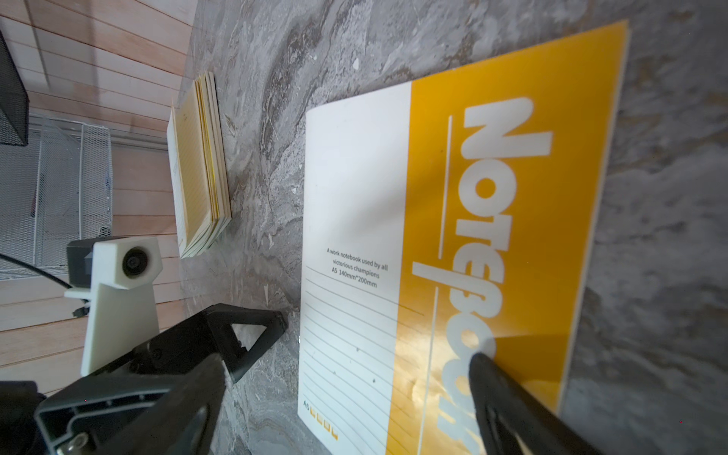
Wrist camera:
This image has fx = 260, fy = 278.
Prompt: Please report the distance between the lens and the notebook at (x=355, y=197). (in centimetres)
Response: Approx. 15.1 centimetres.

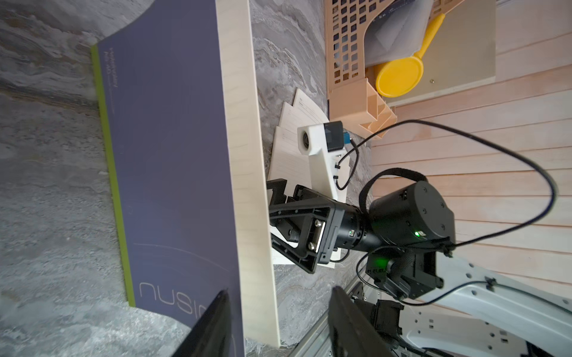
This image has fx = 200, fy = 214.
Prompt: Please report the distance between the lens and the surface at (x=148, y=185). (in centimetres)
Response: Approx. 14.1 centimetres.

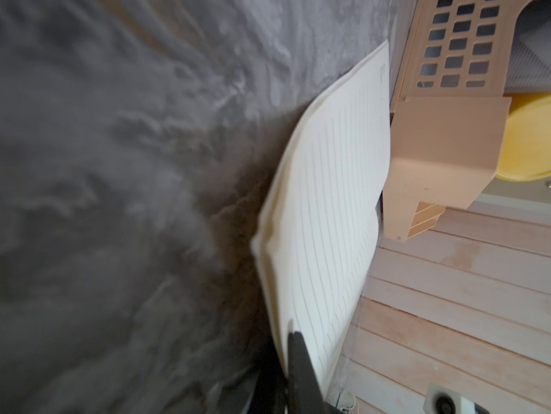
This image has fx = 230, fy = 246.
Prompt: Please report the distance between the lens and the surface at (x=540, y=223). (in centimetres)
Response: Approx. 43.4 centimetres.

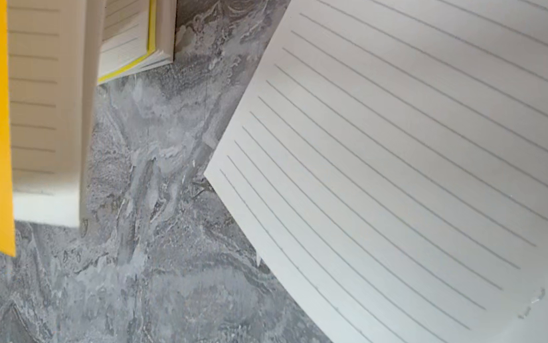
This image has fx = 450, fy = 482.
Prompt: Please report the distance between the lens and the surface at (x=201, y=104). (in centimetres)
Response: Approx. 26.3 centimetres.

